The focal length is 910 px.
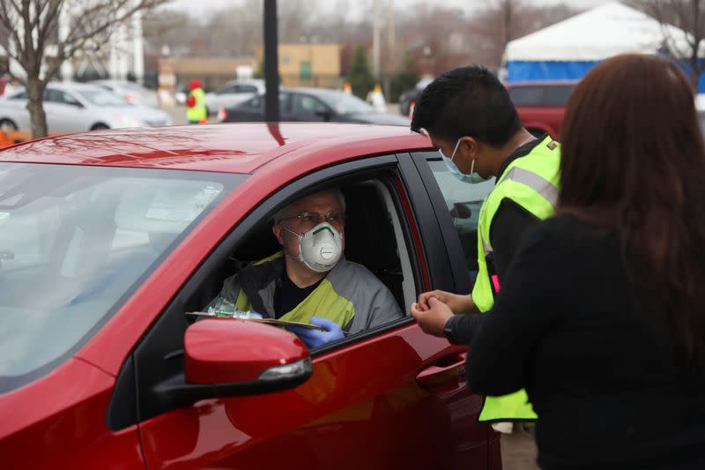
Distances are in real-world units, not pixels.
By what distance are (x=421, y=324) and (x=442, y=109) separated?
2.03ft

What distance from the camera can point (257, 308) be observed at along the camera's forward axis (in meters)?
3.02

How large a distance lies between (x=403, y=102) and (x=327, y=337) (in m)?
35.6

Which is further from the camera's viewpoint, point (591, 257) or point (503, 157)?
point (503, 157)

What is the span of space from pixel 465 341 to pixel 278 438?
49cm

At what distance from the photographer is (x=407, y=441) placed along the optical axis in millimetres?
2500

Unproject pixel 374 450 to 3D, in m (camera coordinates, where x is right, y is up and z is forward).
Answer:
(0.06, -0.57, 2.39)

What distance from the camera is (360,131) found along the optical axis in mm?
3047

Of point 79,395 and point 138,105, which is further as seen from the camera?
point 138,105

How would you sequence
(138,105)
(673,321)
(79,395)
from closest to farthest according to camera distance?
(673,321)
(79,395)
(138,105)

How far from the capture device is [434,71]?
250 feet

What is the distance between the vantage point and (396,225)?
304 centimetres

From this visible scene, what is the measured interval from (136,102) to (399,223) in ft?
73.6

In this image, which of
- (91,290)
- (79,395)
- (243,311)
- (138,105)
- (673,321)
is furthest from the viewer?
(138,105)

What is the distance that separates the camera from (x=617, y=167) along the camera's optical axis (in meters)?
1.59

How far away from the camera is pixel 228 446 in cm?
202

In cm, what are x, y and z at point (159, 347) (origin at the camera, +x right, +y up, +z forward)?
(-42, -25, 198)

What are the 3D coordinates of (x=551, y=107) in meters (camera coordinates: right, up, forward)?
(4.30, 2.77, 19.64)

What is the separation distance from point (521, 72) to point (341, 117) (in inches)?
284

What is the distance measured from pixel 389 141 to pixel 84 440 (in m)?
1.49

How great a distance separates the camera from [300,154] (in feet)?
8.44

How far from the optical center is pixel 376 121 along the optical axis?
18375mm

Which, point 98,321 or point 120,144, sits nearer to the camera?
point 98,321
